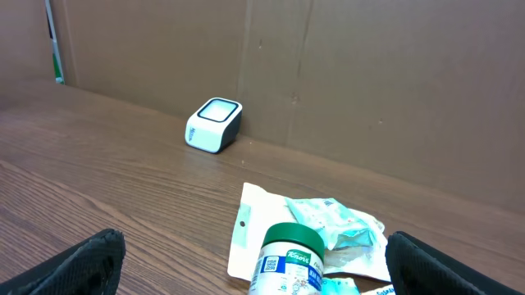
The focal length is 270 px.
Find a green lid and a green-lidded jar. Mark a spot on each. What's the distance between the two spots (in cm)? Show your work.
Green lid: pixel (287, 232), depth ~ 26.6 cm
Green-lidded jar: pixel (290, 266), depth ~ 23.6 cm
Gap in the image plane ~ 2.1 cm
Depth gap = 26.6 - 23.6 = 3.0 cm
Distance = sqrt(gap in the image plane**2 + depth gap**2) = sqrt(2.1**2 + 3.0**2) = 3.7 cm
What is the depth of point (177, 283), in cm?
28.4
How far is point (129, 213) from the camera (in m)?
0.370
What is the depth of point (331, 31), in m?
0.532
